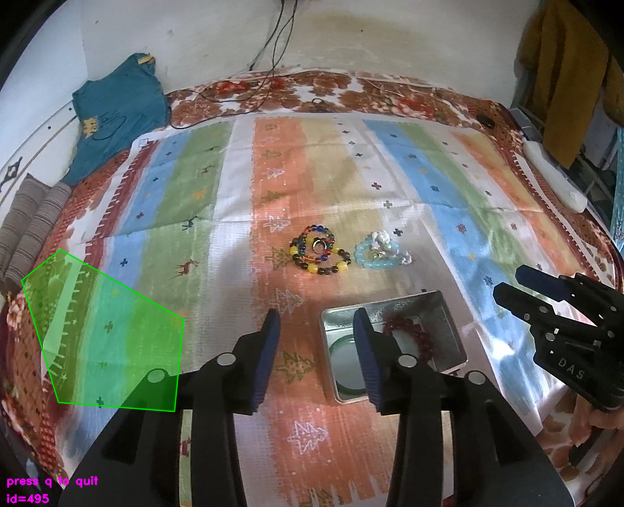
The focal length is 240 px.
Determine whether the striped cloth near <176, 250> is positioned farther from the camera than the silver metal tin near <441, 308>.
Yep
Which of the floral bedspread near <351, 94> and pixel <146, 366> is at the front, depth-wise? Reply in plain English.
Between pixel <146, 366> and the floral bedspread near <351, 94>, the nearer to the camera turns out to be pixel <146, 366>.
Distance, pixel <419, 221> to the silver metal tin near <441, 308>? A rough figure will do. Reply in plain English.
distance from pixel <419, 221> to the silver metal tin near <441, 308> is roughly 194 millimeters
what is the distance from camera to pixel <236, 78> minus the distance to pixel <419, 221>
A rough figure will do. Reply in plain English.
From the camera, pixel <236, 78> is more distant than pixel <419, 221> by 326 millimeters.
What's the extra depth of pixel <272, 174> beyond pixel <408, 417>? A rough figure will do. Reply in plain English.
The additional distance from the camera to pixel <272, 174>, beyond pixel <408, 417>, is 386 millimeters.
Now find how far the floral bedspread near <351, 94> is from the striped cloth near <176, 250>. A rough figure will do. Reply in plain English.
The distance of the striped cloth near <176, 250> from the floral bedspread near <351, 94> is about 769 millimeters.
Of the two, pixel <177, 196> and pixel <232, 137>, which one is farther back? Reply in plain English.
Of pixel <177, 196> and pixel <232, 137>, the camera is farther from pixel <232, 137>.
